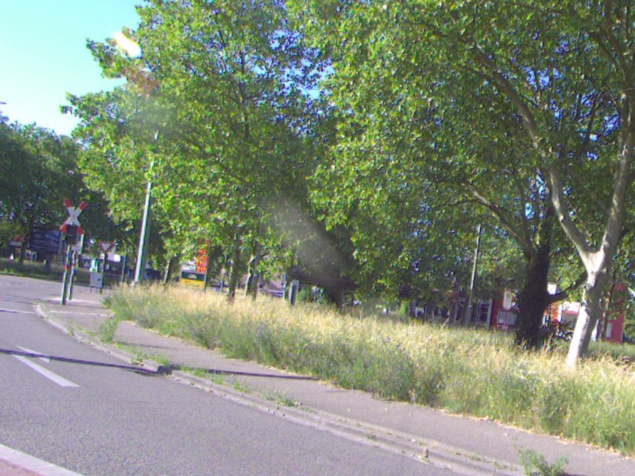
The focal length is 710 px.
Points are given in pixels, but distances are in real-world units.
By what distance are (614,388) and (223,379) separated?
638 cm

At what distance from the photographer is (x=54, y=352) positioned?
14.9m

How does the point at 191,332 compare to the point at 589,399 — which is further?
the point at 191,332

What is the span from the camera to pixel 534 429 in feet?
31.3

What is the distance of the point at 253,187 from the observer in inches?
1081

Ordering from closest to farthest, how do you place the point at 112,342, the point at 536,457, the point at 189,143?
the point at 536,457 < the point at 112,342 < the point at 189,143

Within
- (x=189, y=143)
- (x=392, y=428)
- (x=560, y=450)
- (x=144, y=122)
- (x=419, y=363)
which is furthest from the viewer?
(x=189, y=143)

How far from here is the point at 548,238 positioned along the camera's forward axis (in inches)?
1183

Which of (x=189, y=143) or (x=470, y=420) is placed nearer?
(x=470, y=420)

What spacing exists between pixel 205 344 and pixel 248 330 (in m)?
1.15

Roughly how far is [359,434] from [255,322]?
373 inches

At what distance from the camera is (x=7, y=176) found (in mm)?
88997

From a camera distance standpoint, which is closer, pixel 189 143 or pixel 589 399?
pixel 589 399

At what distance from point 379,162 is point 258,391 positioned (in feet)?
24.7

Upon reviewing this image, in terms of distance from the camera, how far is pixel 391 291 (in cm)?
2812

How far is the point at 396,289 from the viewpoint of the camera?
91.1ft

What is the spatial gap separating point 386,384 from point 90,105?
1626 cm

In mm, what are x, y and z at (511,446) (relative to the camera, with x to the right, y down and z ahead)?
(2405, 2510, 8437)

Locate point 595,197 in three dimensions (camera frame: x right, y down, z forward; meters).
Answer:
(8.14, -1.23, 20.12)

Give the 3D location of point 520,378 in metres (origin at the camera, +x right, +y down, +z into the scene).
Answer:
(2.93, 1.95, 9.90)

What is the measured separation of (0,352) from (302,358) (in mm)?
5257

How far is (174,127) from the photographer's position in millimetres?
25808

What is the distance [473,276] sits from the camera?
5662cm
